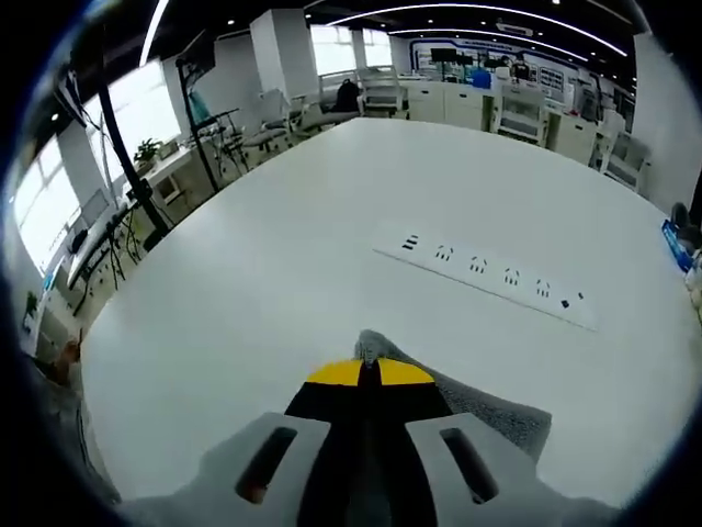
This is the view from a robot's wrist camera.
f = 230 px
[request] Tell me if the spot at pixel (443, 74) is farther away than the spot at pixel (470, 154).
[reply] Yes
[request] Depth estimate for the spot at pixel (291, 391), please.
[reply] 170 millimeters
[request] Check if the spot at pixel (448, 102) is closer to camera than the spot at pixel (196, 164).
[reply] No
